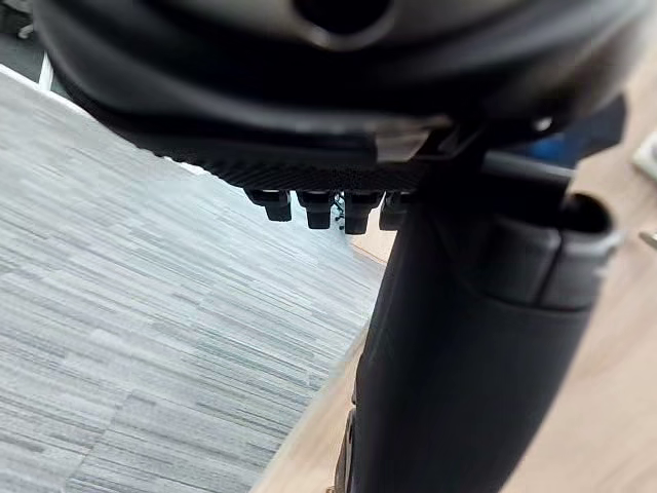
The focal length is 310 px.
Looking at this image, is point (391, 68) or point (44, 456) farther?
point (44, 456)

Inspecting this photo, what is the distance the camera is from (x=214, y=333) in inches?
42.49

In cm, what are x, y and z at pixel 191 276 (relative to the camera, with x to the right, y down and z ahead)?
(-62.9, 5.7, 128.3)

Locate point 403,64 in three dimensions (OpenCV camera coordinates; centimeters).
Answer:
(0.8, -2.6, 4.0)

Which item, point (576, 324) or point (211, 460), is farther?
point (211, 460)

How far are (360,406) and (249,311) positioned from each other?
1293mm

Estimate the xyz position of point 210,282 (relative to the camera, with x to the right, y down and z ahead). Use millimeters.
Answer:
(-564, 85, 1320)

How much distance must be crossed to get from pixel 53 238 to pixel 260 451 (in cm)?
99.9

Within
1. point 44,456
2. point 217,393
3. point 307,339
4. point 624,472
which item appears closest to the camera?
point 624,472

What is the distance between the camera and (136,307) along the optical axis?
99.7 centimetres

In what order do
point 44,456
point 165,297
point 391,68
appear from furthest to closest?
point 165,297, point 44,456, point 391,68

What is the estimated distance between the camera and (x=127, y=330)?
0.91m

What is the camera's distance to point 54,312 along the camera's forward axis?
2.747 feet

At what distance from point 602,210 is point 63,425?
3.069 feet

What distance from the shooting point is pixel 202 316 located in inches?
44.19

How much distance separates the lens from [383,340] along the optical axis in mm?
66

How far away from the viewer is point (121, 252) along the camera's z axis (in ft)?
3.88

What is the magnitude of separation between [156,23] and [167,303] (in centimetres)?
121.7

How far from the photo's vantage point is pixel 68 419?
25.76 inches

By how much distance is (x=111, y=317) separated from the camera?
91.8 centimetres

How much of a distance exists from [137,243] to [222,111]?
4.876ft

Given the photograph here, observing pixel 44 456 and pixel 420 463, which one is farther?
pixel 44 456
